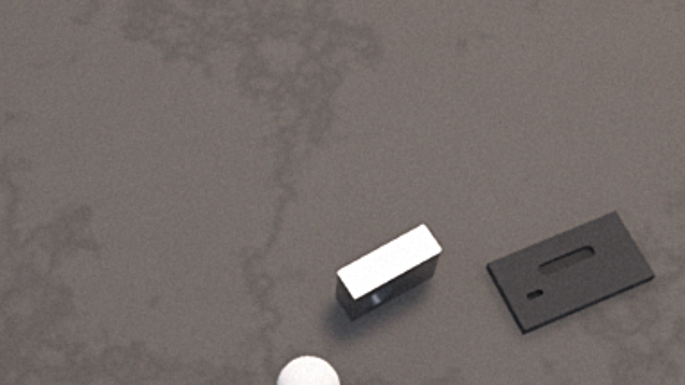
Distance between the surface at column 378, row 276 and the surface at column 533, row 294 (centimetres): 11 centimeters
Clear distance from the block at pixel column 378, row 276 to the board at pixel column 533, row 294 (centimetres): 4 centimeters
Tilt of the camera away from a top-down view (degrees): 27 deg
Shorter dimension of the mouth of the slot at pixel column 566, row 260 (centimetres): 1 centimeter
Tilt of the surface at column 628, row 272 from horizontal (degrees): 1 deg
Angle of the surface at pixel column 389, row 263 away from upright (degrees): 90 deg
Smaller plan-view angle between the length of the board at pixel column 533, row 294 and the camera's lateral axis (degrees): 25 deg
